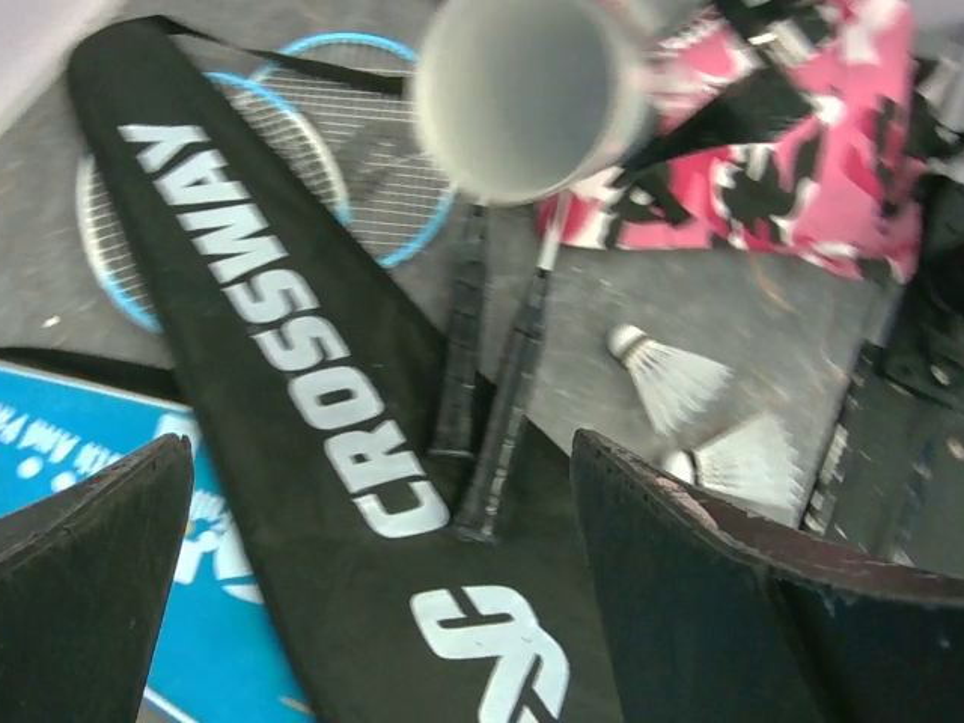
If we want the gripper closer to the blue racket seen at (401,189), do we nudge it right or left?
right
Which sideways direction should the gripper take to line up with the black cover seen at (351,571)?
left
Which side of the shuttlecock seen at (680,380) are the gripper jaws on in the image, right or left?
left
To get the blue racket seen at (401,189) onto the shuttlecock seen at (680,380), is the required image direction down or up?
down
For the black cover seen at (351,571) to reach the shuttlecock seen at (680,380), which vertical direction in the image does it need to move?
up
